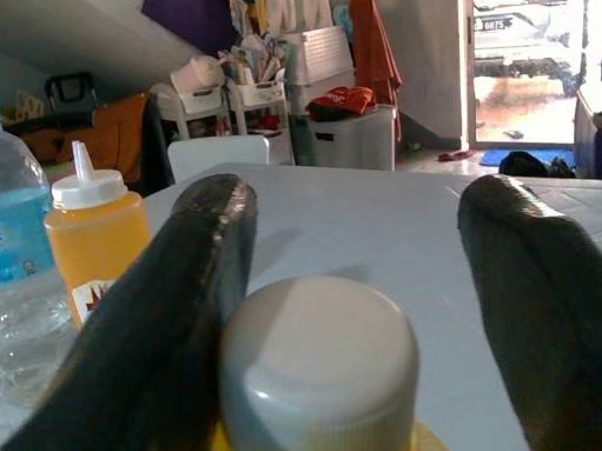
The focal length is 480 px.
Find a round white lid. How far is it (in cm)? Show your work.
Location: (318, 365)
Endpoints: (219, 365), (417, 365)
Size in the image = 417 − 219 = 198 px
Real size ≈ 2.8 cm
Distance from the camera = focal length × real size / size in the image = 480 × 2.8 / 198 = 6.8 cm
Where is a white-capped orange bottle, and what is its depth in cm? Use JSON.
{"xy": [97, 223], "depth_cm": 26.2}
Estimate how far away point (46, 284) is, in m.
0.329
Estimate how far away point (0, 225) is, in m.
0.308
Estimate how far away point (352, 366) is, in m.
0.063
